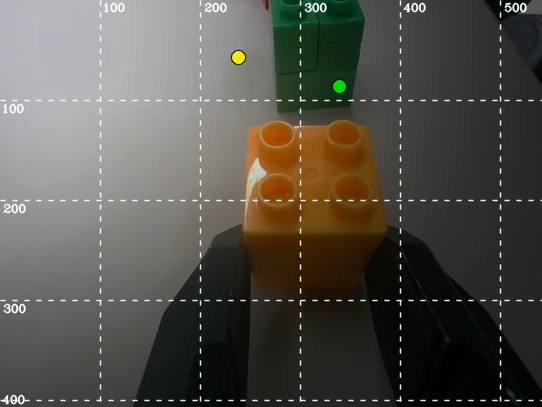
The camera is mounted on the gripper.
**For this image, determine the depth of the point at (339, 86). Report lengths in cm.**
13.5 centimeters.

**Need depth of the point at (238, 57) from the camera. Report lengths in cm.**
16.4 centimeters.

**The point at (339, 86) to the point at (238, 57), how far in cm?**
5.6 centimeters.

